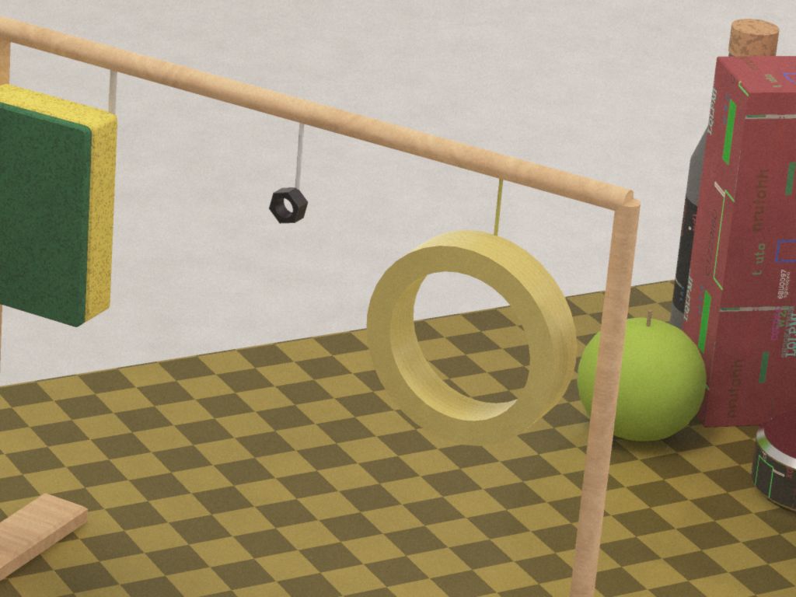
depth of the nut seen at column 296, row 204
Answer in feet.
About 5.2 ft from the camera.
The nut seen at column 296, row 204 from the spot at pixel column 727, row 409, distance? Answer in feet.
The distance is about 1.7 ft.
How far away does the spot at pixel column 649, row 595 sit from the point where this was shot? Answer in feet.
The camera is 6.0 ft from the spot at pixel column 649, row 595.
